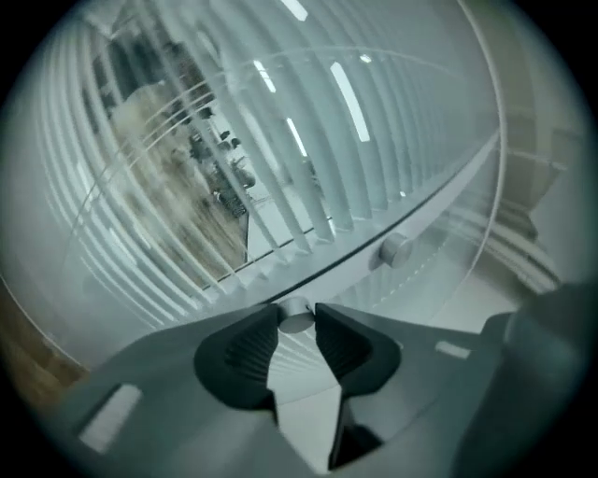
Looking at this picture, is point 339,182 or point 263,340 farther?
point 339,182

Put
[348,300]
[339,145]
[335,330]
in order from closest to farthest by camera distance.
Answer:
[335,330] < [339,145] < [348,300]

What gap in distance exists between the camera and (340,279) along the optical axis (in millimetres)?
109

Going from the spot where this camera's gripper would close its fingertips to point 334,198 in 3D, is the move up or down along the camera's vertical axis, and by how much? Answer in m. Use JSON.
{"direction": "up", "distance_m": 0.087}

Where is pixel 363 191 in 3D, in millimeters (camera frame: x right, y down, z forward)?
(56, -40, 112)

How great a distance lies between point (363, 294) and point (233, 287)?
0.558ft

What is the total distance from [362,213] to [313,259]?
0.063 m

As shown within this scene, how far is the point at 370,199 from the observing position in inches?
5.00

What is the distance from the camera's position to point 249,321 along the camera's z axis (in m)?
0.062

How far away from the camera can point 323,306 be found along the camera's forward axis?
88 millimetres

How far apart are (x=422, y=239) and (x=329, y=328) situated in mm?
216

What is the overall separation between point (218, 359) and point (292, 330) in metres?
0.076

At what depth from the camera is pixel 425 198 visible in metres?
0.116

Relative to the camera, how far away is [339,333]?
2.46 inches

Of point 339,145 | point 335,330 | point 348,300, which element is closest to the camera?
point 335,330

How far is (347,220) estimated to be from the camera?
0.121 meters

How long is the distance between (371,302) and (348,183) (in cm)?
19.7

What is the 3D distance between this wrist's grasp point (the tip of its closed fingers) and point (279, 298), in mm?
25

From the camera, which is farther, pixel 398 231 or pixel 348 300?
pixel 348 300

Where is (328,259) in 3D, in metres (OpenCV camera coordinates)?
(0.023, 0.017, 0.111)

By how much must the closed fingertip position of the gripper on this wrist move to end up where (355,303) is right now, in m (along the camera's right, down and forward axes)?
(0.074, 0.042, 0.077)

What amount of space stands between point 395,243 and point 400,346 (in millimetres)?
88

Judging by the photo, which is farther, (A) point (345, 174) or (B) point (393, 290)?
(B) point (393, 290)

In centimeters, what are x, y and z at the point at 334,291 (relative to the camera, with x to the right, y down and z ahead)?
(3.1, 4.6, 11.5)

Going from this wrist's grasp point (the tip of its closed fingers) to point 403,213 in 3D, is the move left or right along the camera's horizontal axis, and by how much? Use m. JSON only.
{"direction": "right", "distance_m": 0.090}

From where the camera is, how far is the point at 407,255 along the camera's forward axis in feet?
0.396

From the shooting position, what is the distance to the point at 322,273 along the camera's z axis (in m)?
0.103
